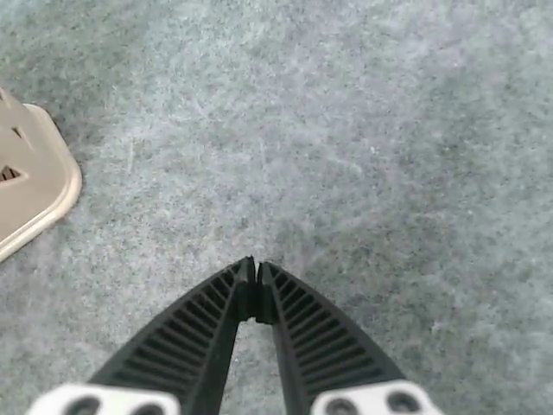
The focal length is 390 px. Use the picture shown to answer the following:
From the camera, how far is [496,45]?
167mm

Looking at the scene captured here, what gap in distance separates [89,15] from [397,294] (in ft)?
0.692

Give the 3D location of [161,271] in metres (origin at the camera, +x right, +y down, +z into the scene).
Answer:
(-0.050, 0.026, 0.160)

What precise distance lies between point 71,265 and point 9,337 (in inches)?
1.49

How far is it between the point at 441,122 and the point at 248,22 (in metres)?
0.105

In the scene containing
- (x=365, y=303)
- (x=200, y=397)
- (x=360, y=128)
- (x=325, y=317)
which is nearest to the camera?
(x=200, y=397)

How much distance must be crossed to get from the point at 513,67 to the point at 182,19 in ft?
0.514

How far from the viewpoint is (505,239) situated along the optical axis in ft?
0.464

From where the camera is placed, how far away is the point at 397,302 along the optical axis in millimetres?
141

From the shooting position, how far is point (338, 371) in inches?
3.24

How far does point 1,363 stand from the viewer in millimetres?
159

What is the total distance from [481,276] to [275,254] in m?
0.075

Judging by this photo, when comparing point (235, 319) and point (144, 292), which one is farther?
point (144, 292)

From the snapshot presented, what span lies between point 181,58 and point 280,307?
142 mm

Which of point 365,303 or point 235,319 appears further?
point 365,303

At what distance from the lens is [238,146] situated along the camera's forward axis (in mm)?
172

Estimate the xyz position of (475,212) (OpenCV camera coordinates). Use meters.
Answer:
(0.072, 0.002, 0.146)

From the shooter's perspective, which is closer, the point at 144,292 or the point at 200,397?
the point at 200,397

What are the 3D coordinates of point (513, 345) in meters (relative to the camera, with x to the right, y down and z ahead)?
(0.076, 0.046, 0.130)

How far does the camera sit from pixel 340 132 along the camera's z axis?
16.6cm

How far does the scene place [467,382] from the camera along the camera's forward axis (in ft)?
0.424

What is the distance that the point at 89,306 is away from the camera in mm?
160

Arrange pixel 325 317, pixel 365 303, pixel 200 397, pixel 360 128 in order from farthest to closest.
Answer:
pixel 360 128
pixel 365 303
pixel 325 317
pixel 200 397
